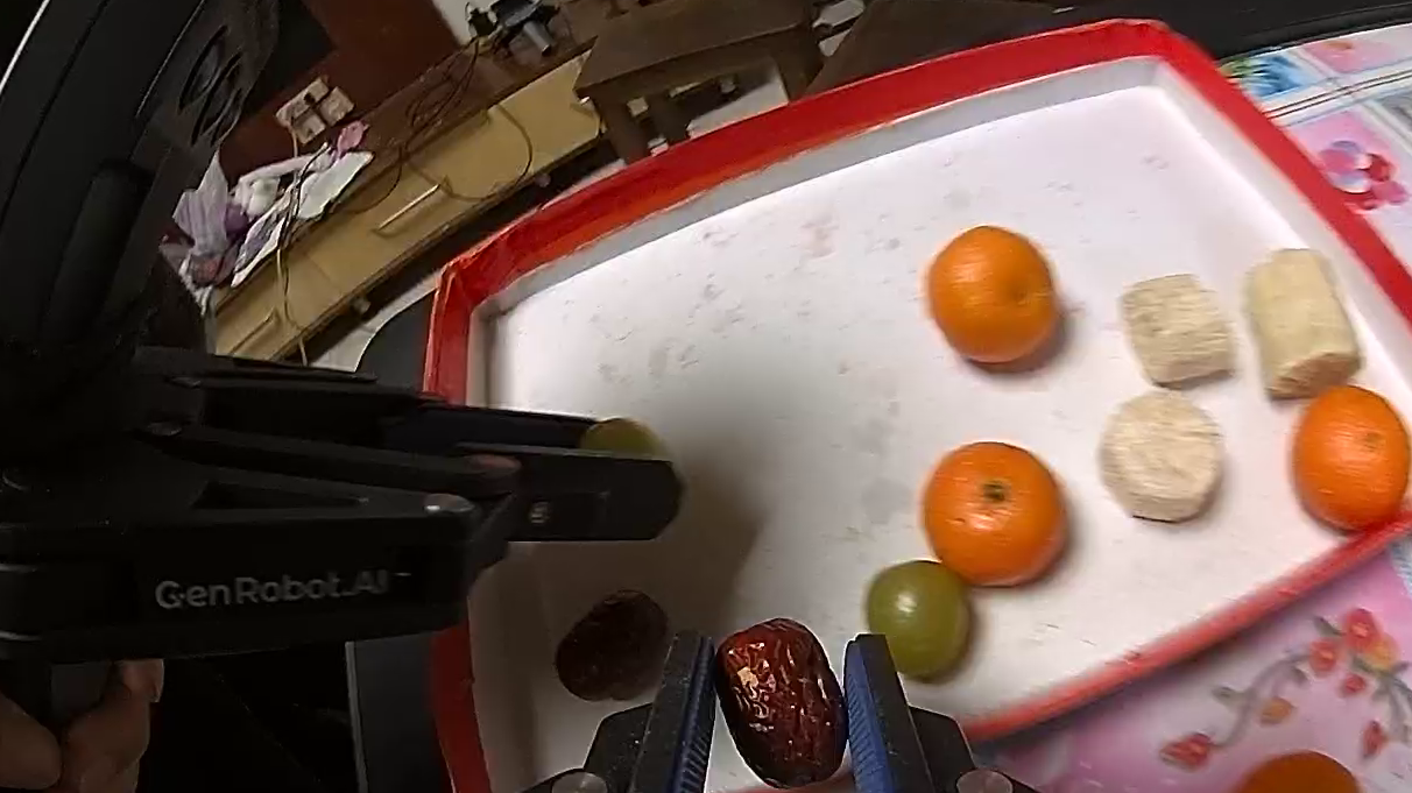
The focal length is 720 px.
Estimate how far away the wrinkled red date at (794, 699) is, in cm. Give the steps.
Physical size: about 1.9 cm
Edge pixels: (728, 722), (839, 685)
Apparent size = sqrt((839 - 728)^2 + (722 - 685)^2) = 117 px
Distance from the camera = focal length * physical size / apparent size = 720 * 1.9 / 117 = 11.7 cm
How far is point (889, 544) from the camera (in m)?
0.182
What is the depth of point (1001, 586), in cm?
17.0
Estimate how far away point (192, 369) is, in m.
0.122
